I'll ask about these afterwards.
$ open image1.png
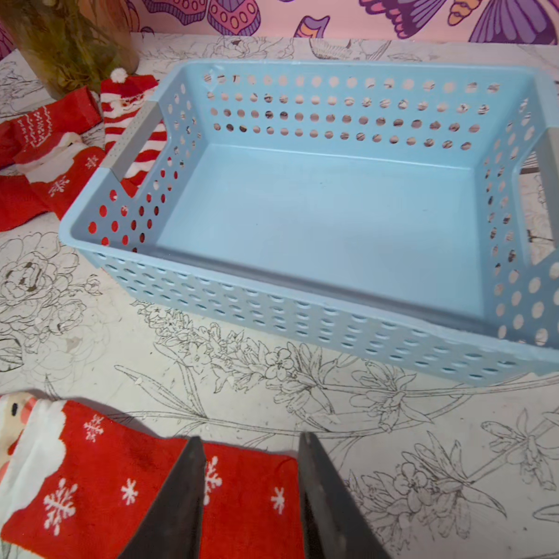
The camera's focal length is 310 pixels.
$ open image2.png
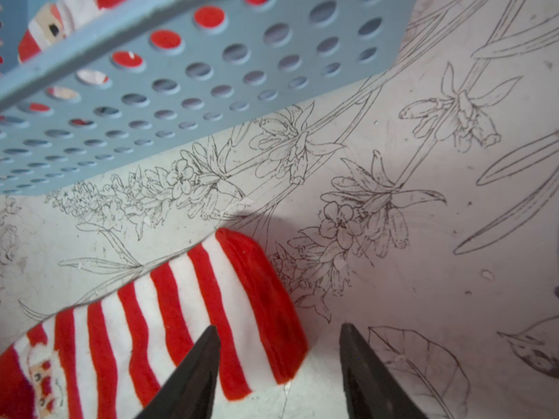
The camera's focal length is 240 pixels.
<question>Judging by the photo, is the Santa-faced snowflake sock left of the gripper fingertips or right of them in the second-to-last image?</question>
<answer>left</answer>
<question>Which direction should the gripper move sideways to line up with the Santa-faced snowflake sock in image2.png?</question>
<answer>left</answer>
